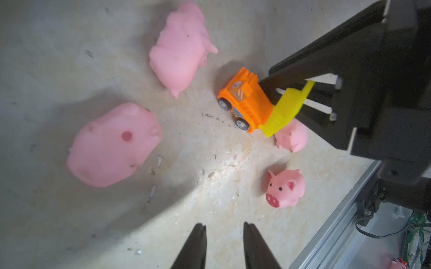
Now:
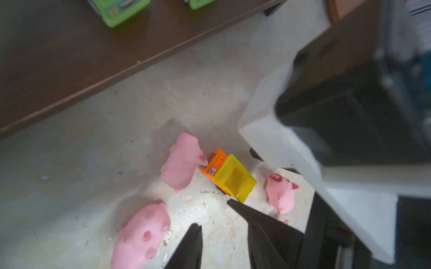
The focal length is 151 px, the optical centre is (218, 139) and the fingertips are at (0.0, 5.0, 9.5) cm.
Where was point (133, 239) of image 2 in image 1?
[105, 131]
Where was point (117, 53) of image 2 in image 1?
out of view
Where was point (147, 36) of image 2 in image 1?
out of view
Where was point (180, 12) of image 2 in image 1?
out of view
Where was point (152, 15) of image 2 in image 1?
out of view
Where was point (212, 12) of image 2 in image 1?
out of view
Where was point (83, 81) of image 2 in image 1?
out of view
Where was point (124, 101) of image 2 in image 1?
out of view
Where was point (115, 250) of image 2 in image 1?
[75, 143]
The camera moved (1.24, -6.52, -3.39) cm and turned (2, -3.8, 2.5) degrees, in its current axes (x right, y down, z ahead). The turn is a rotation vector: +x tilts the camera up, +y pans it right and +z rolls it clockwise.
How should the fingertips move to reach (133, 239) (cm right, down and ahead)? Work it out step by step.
Match in image 1: (105, 131)
Lens distortion: small
Without the rotation = (105, 131) rotated by (-2, 3.8, -2.5) degrees = (120, 141)
Parallax in y = 141 - 239 = -98 px
Pixels from centre = 141 - 139 = 2 px
Depth = (focal length · move down - pixels from centre · move ahead) / parallax = (151 · (-6.52) - 2 · (-3.39)) / (-98) = (-984.52 - (-6.78)) / (-98) = -977.74 / (-98) = 10.0 cm
Right of the camera ≈ -5.7 cm
Down from the camera ≈ 6.2 cm
From the fingertips = (right, down, depth) - fingertips = (-5.7, 6.2, 10.0) - (0.0, 5.0, 9.5) = (-5.7, 1.2, 0.5) cm
Between the fingers? no
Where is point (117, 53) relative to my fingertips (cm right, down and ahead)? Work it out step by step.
Match in image 1: out of view, so can't triangulate
Estimated depth ≈ 8.7 cm
Right of the camera ≈ -5.9 cm
Down from the camera ≈ -4.7 cm
From the fingertips = (right, down, depth) - fingertips = (-5.9, -4.7, 8.7) - (0.0, 5.0, 9.5) = (-5.9, -9.7, -0.8) cm
Between the fingers? no
